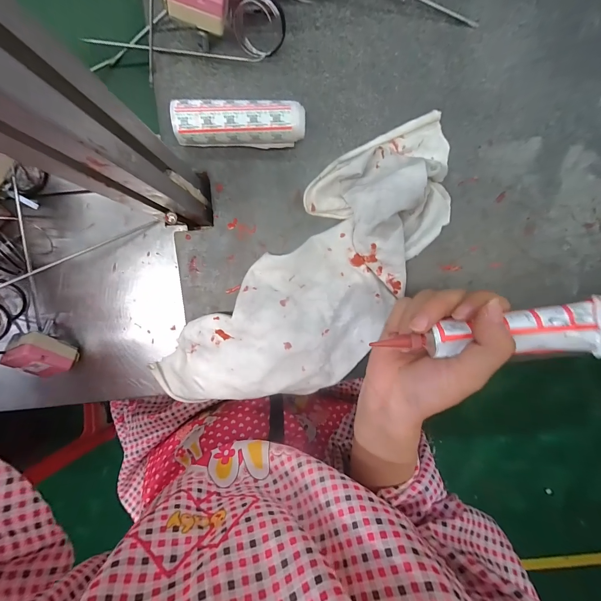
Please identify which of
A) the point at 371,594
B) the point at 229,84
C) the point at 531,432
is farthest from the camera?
the point at 531,432

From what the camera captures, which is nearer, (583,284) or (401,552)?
(401,552)

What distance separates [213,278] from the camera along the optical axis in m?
0.295

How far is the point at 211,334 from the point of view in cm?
28.9

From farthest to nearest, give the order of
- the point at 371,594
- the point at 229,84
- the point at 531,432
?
the point at 531,432 > the point at 229,84 > the point at 371,594

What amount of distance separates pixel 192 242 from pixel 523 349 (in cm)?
28.5

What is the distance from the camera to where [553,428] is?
1.065 metres

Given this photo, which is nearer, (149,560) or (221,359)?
(149,560)

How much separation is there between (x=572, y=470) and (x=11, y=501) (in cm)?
154.3

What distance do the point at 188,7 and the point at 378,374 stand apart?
1.064ft

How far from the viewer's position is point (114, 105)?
0.158 metres

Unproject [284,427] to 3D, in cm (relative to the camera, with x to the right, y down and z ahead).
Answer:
(-2.0, 15.9, 36.3)

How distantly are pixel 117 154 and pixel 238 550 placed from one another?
9.54 inches

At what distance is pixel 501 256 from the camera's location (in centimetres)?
29.7

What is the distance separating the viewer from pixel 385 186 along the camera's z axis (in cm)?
25.2

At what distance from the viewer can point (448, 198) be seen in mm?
287

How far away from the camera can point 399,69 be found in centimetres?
27.9

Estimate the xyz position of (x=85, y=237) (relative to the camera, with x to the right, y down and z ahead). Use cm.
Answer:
(-22.3, -6.5, 30.0)

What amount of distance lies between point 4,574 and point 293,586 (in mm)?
193

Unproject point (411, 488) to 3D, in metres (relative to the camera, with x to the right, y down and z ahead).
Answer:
(0.102, 0.174, 0.267)

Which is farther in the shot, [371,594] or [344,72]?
[344,72]

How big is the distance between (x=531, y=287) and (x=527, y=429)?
1139mm

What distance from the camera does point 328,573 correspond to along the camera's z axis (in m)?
0.164
